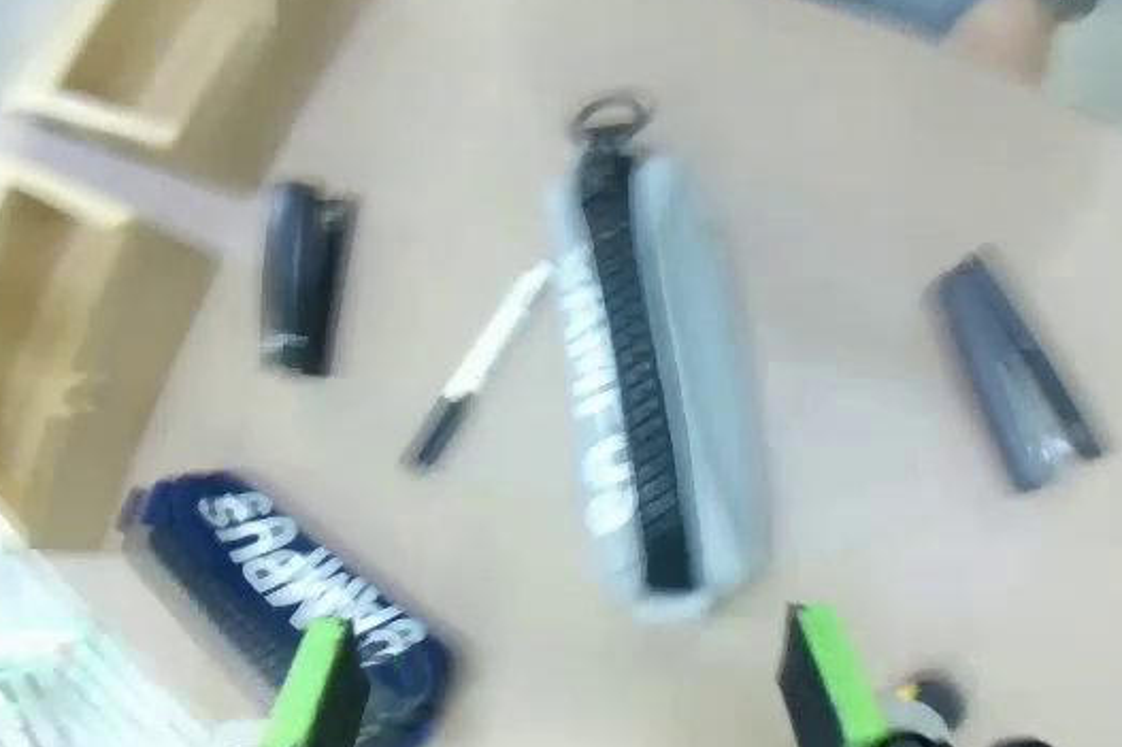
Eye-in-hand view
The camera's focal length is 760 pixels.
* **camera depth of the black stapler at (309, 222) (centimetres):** 43
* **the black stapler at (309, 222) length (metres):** 0.11
